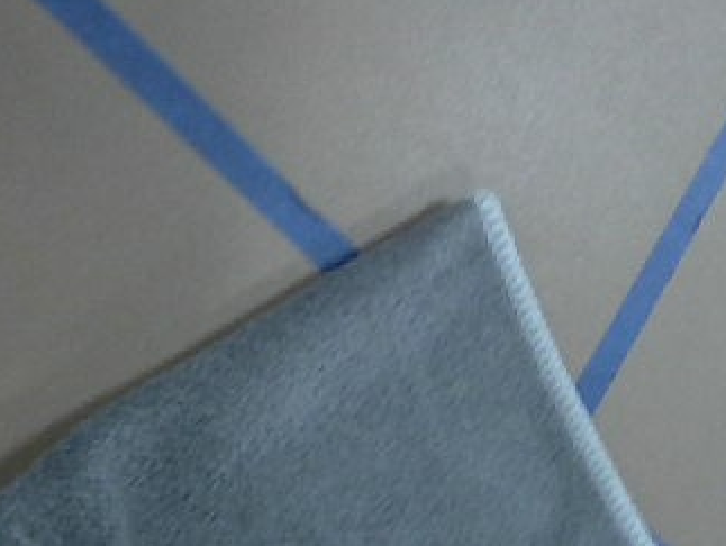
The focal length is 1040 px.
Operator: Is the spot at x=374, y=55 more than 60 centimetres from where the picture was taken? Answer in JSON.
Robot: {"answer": false}
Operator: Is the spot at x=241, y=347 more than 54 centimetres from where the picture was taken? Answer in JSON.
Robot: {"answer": false}
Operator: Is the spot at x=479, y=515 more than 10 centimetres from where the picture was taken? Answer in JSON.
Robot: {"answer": true}
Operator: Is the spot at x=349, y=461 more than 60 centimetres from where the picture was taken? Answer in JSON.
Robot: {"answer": false}
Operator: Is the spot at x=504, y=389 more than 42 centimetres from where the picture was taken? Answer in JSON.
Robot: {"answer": false}
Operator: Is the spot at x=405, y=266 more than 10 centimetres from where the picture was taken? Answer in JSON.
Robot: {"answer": true}
